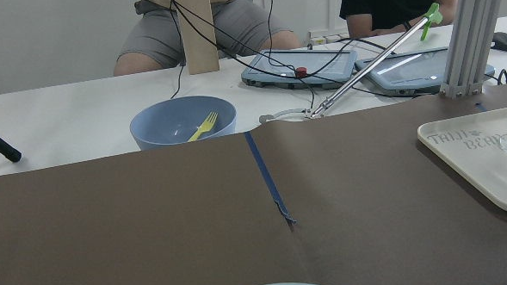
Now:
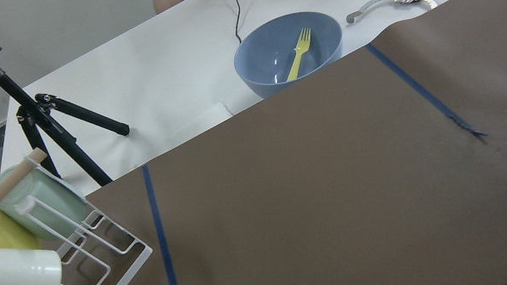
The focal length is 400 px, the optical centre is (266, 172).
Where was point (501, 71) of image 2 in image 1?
[338, 176]
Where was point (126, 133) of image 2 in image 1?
[16, 161]
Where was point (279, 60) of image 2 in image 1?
[180, 132]
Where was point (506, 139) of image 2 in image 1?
[312, 231]
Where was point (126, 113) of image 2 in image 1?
[29, 144]
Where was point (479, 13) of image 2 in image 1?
[346, 130]
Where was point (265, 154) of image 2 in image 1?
[102, 195]
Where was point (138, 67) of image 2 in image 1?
[66, 111]
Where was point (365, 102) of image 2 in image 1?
[215, 173]
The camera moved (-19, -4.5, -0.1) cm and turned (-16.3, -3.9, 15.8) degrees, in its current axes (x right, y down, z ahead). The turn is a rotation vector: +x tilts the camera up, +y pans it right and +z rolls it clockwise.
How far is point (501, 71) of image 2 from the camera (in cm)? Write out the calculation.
In image 1: (338, 176)
Lens distortion: small
Corrected for the turn = (338, 176) rotated by (16.3, 3.9, -15.8) degrees = (352, 35)
Parallax in x = 352 - 501 = -149 px
Pixels from centre = 352 - 266 = 86 px
Depth = (focal length * move right - pixels from centre * move ahead) / parallax = (400 * (-19) - 86 * (-0.1)) / (-149) = (-7600 - (-8.6)) / (-149) = -7591.4 / (-149) = 50.9 cm
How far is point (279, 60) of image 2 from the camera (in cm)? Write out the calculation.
In image 1: (180, 132)
Lens distortion: small
Corrected for the turn = (180, 132) rotated by (16.3, 3.9, -15.8) degrees = (179, 37)
Parallax in x = 179 - 279 = -100 px
Pixels from centre = 179 - 266 = -87 px
Depth = (focal length * move right - pixels from centre * move ahead) / parallax = (400 * (-19) - (-87) * (-0.1)) / (-100) = (-7600 - 8.7) / (-100) = -7608.7 / (-100) = 76.1 cm
